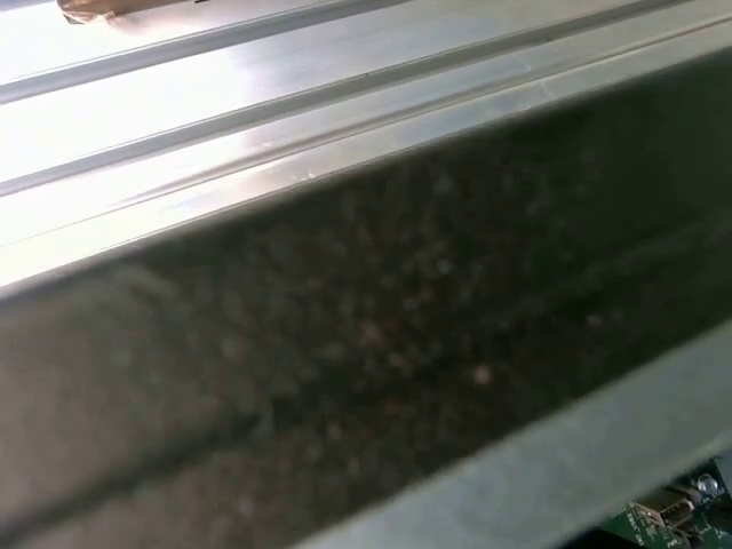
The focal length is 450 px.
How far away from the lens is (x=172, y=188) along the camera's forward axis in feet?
0.624

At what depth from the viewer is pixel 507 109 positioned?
22.1cm

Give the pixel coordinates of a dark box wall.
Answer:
(400,343)

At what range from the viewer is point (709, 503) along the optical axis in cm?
18.1

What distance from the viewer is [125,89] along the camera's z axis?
0.626 feet

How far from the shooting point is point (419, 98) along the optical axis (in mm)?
215

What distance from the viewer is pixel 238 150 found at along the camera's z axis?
19.7cm

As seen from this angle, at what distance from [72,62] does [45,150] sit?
0.039 m

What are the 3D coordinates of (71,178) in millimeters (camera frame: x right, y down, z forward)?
(-121, -41, 184)

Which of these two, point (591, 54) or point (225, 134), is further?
point (591, 54)

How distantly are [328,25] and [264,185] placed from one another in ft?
0.274

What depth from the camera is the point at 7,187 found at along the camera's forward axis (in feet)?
0.588

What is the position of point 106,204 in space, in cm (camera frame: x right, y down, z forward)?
(-10.7, -3.1, 18.5)

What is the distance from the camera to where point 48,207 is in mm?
181

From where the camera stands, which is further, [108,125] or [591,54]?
[591,54]

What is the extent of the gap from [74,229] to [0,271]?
0.098 ft

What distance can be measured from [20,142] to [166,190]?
6.0 centimetres

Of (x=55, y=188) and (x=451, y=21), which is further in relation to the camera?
(x=451, y=21)
